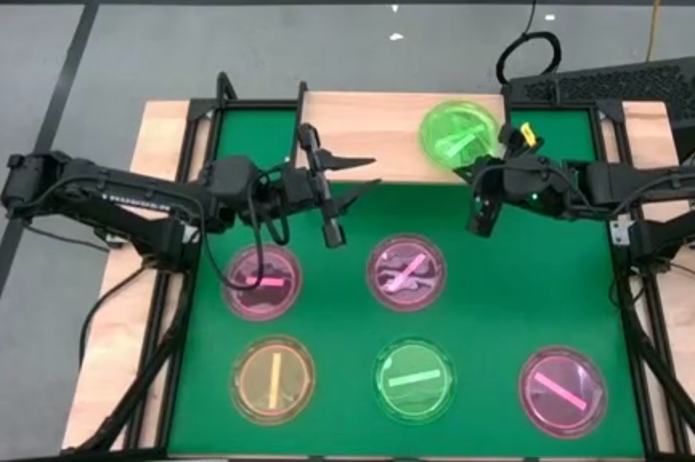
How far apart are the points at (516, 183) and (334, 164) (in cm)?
25.2
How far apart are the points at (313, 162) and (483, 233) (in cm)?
28.6
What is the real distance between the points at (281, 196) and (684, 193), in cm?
54.3
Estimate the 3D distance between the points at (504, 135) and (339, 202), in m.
0.281
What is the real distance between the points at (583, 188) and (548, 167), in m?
0.081
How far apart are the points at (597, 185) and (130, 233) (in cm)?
73.5
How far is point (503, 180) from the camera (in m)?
0.755
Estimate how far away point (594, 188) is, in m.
0.702
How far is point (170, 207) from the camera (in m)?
0.725
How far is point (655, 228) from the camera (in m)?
0.891
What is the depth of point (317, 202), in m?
0.722
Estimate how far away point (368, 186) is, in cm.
72.6
